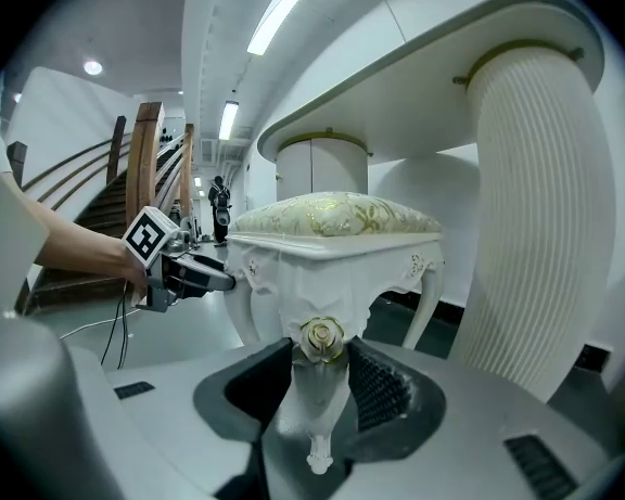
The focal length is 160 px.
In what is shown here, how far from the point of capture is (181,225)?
74.44 inches

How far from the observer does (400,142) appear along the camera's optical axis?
0.516 m

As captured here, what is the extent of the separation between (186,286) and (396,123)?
0.676m

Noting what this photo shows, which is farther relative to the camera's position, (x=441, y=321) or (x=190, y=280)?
(x=441, y=321)

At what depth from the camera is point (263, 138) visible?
545 mm

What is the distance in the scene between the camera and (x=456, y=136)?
1.224 feet

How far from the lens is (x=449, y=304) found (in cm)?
55.4

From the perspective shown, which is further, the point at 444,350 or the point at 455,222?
the point at 455,222

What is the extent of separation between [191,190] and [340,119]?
319.1cm

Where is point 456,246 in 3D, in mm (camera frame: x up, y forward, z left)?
(19, 528, -581)

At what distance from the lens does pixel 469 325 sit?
0.808ft

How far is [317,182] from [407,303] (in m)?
0.697

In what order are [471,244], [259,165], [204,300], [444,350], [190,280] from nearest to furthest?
[190,280] < [444,350] < [471,244] < [204,300] < [259,165]

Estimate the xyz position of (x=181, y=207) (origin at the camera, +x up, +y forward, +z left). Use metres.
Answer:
(0.734, 2.382, 2.234)

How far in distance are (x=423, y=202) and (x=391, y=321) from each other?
0.550 m

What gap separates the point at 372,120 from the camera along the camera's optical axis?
1.331 feet

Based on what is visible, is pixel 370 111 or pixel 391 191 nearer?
pixel 370 111

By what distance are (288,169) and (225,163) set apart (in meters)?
4.524

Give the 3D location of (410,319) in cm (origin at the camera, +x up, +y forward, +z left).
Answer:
(-30.6, 61.6, -43.1)

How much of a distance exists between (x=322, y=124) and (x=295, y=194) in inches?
9.73

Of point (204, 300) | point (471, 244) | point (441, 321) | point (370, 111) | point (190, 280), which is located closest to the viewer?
point (190, 280)

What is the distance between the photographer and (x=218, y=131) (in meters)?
2.842

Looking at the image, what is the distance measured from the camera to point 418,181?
2.082 ft
